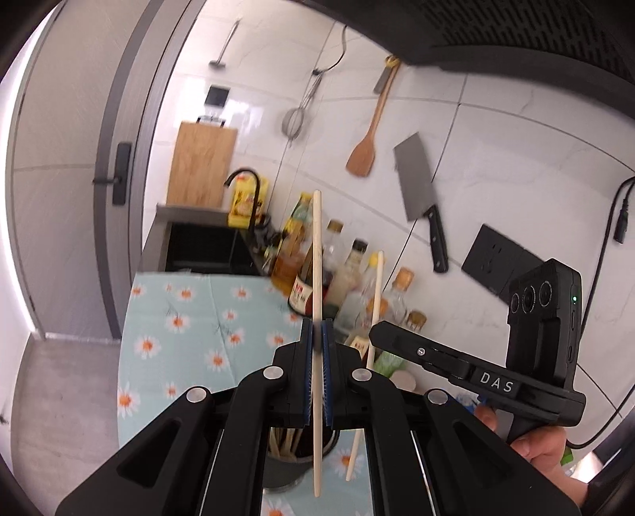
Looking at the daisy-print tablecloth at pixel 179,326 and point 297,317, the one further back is point 297,317.
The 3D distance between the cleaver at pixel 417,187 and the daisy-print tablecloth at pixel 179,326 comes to 57.4 centimeters.
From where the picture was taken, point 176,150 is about 79.4 centimeters away.
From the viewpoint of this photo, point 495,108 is 28.8 centimeters away.
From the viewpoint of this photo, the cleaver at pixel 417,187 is 44.5 centimeters away.
